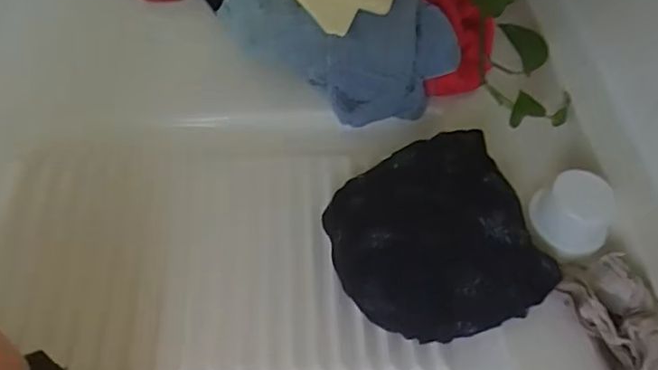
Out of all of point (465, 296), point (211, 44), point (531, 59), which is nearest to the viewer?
point (465, 296)

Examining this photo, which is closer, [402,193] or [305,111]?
[402,193]

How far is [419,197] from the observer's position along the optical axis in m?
0.38

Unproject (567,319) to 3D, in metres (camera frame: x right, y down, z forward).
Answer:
(0.165, 0.093, 0.402)

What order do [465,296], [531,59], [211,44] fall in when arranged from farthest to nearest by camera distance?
[211,44] → [531,59] → [465,296]

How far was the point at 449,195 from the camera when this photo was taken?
1.230 ft

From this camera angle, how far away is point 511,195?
40.0cm

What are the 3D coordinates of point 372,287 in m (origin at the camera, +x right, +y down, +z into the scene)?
(0.029, 0.067, 0.380)

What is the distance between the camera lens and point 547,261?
39.5cm

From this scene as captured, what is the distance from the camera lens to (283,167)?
1.683 feet

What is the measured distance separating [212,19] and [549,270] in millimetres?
408

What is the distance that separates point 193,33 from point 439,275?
1.319 feet

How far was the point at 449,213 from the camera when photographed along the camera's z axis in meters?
0.37

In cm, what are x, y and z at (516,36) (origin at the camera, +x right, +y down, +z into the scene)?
(15.9, -12.6, 49.1)

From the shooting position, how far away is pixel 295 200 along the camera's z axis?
0.54 meters

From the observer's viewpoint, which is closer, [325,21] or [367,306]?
[367,306]

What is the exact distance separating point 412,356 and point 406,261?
0.247 feet

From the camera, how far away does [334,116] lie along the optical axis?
1.699ft

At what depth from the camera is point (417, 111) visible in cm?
52.2

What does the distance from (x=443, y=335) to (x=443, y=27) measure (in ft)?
0.89

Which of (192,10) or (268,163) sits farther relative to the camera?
(192,10)

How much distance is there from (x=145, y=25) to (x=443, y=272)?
0.48 metres

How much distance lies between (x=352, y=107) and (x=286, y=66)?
0.07 m
